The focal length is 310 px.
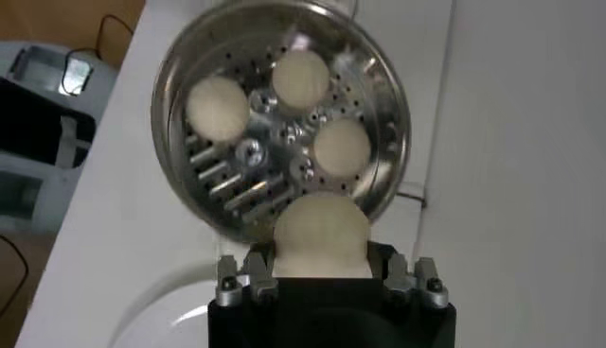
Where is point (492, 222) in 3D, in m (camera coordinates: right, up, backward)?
(0.271, -0.069, -0.449)

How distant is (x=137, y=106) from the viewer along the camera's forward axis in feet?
1.672

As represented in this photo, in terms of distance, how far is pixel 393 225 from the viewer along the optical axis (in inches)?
23.20

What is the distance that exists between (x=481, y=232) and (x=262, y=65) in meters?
0.400

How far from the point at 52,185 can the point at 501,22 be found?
1.166 meters

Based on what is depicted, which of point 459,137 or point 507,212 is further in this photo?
point 459,137

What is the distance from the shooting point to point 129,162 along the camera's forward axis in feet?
1.621

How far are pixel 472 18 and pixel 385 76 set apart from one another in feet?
1.342

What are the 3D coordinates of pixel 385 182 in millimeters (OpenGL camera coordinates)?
(95, -8, -371)

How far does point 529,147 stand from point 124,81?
62.9cm

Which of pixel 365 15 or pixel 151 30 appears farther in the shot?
pixel 365 15

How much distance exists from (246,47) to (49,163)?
808 millimetres

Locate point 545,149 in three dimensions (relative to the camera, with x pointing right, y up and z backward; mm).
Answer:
(313, 33, -402)

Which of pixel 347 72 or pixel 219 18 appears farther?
pixel 347 72

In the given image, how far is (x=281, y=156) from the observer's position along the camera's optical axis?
41.2 cm

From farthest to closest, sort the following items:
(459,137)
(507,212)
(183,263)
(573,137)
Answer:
(459,137) → (183,263) → (507,212) → (573,137)

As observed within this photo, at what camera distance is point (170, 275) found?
48.4 centimetres

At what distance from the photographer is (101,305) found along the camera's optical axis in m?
0.457

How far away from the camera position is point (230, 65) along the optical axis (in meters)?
0.407

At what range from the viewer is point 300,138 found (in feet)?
1.363

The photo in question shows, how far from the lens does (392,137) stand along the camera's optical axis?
1.261ft

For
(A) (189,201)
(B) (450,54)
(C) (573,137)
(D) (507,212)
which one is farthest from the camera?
(B) (450,54)

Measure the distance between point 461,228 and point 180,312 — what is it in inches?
18.24
